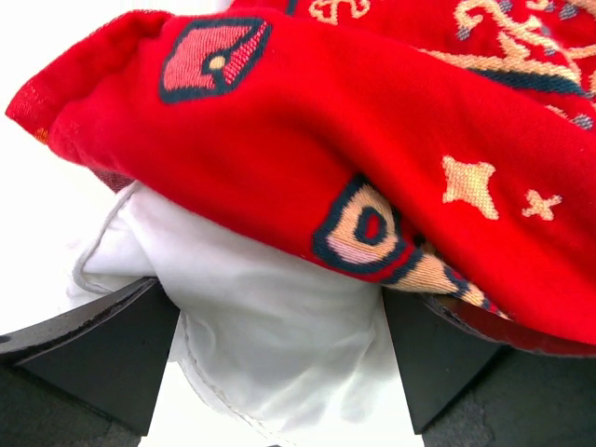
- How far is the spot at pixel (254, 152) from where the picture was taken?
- 9.9 cm
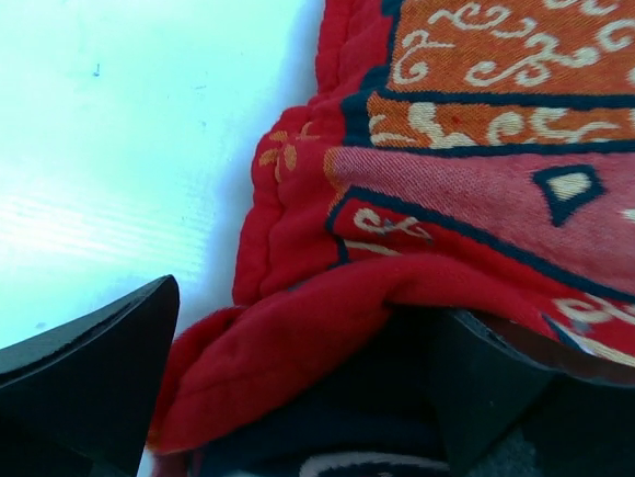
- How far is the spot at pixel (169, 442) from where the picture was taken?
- 15.1 cm
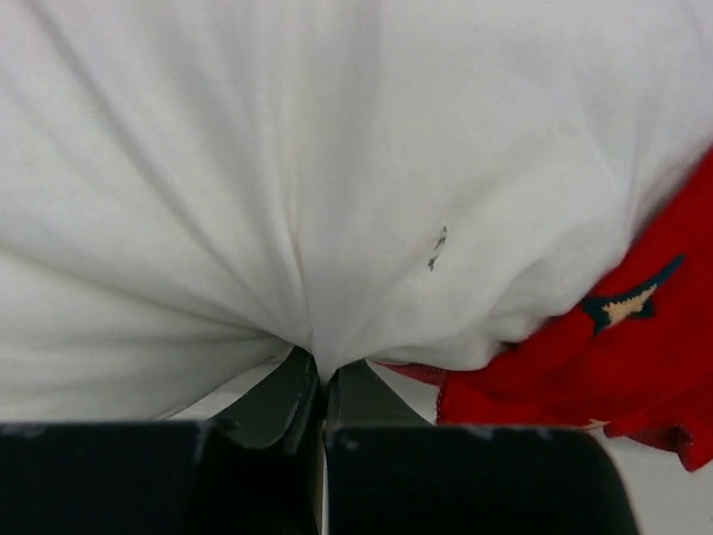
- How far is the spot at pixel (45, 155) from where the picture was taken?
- 10.9 cm
